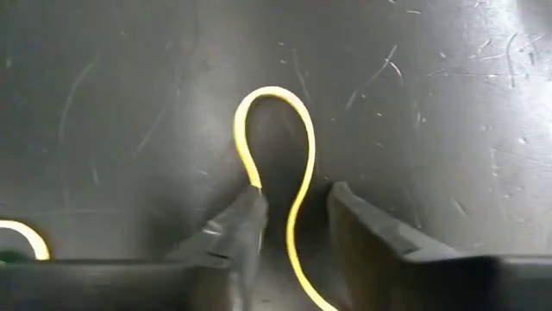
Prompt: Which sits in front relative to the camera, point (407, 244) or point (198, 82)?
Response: Point (407, 244).

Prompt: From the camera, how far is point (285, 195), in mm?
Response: 97mm.

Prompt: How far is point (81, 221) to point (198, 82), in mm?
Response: 61mm.

